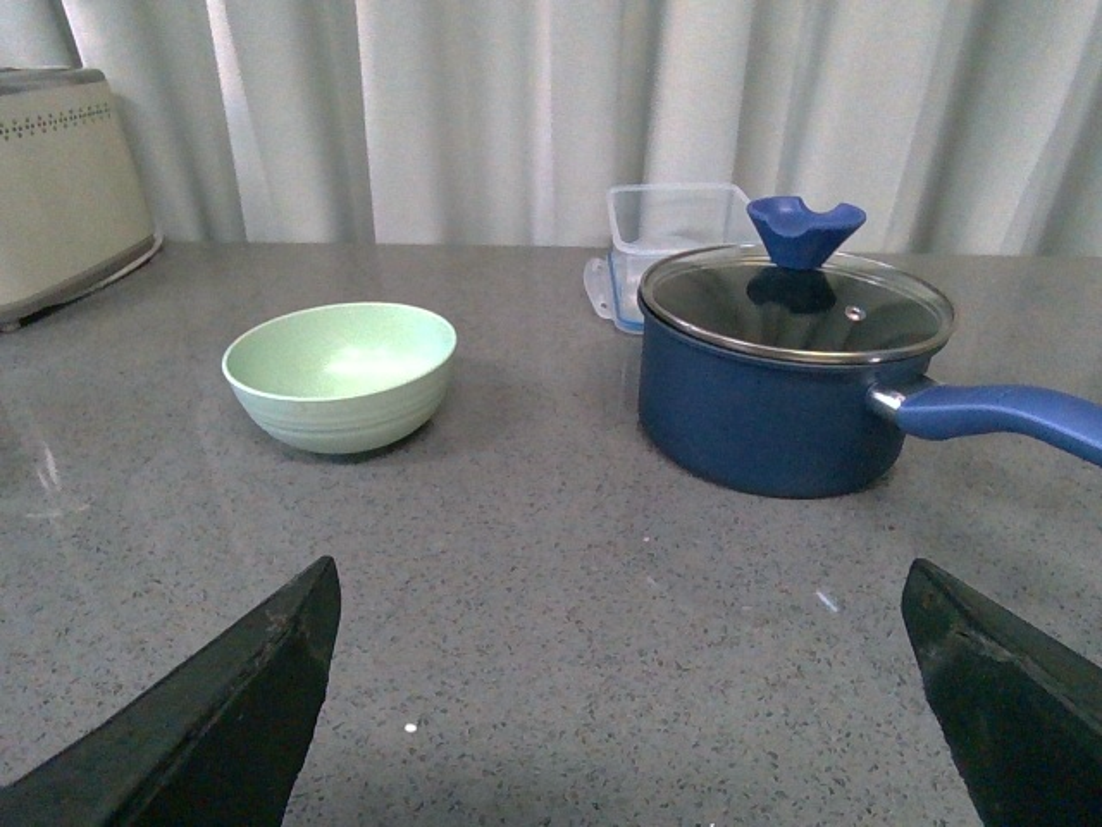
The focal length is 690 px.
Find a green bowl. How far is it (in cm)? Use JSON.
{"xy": [334, 378], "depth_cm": 45.7}
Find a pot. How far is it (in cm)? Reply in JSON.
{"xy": [786, 386], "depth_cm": 32.8}
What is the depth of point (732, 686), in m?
0.267
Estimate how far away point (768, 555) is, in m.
0.331
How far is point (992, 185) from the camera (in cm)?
72.9
